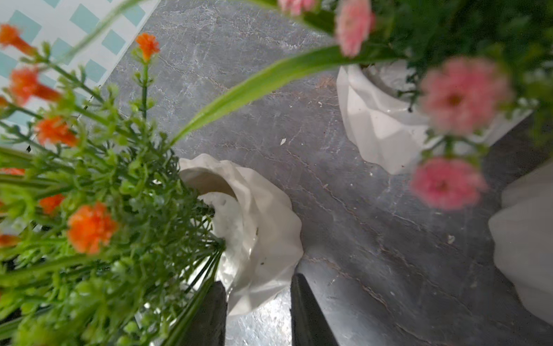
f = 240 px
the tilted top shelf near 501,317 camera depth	not found
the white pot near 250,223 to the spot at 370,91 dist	3.0 inches
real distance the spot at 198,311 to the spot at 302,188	4.9 inches
